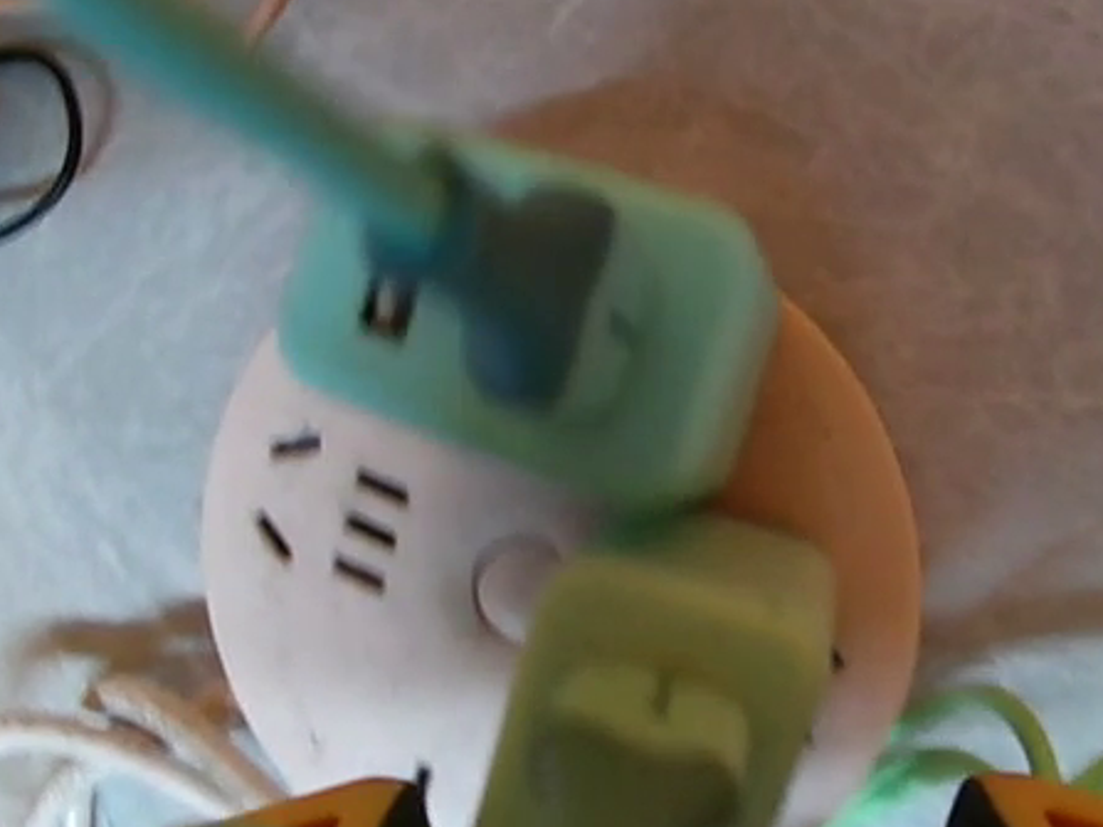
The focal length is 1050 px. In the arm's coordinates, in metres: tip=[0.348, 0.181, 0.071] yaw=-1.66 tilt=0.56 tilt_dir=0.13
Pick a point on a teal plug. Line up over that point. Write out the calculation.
Teal plug: pixel (531, 319)
Spot straight below the gripper: (709, 792)
Gap right in the picture: about -0.012 m
Gap up in the picture: about 0.045 m
Picture right, in the arm's axes = (cos(yaw), sin(yaw)) = (cos(-1.66), sin(-1.66)) = (-0.089, -0.996)
Picture up, in the arm's axes = (-sin(yaw), cos(yaw)) = (0.996, -0.089)
Move = gap right * picture right + gap up * picture up = -0.012 * (-0.089, -0.996) + 0.045 * (0.996, -0.089) = (0.046, 0.008) m
New position = tip + move = (0.348, 0.181) + (0.046, 0.008) = (0.394, 0.189) m
Distance to move = sqrt(0.046^2 + 0.008^2) = 0.047 m
Already lined up (within 0.02 m)? 0.047 >= 0.02, so no
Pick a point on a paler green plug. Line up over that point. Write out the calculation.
Paler green plug: pixel (655, 727)
Spot straight below the gripper: (709, 792)
Gap right in the picture: about -0.003 m
Gap up in the picture: about 0.012 m
Picture right, in the arm's axes = (cos(yaw), sin(yaw)) = (cos(-1.66), sin(-1.66)) = (-0.089, -0.996)
Picture up, in the arm's axes = (-sin(yaw), cos(yaw)) = (0.996, -0.089)
Move = gap right * picture right + gap up * picture up = -0.003 * (-0.089, -0.996) + 0.012 * (0.996, -0.089) = (0.012, 0.002) m
New position = tip + move = (0.348, 0.181) + (0.012, 0.002) = (0.360, 0.183) m
Distance to move = sqrt(0.012^2 + 0.002^2) = 0.012 m
Already lined up (within 0.02 m)? 0.012 < 0.02, so yes
